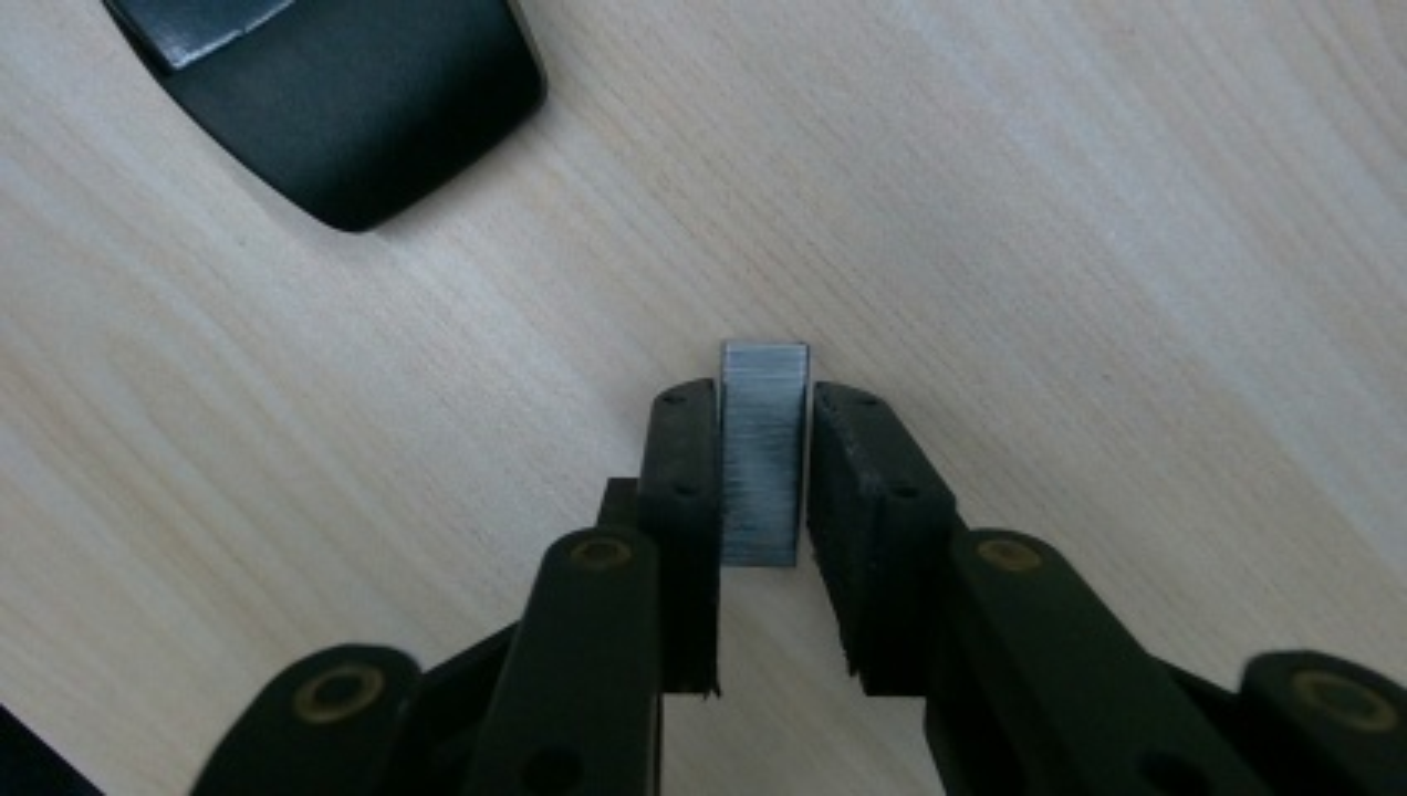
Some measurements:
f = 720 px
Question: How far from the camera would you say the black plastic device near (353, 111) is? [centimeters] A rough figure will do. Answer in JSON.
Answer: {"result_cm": 10}

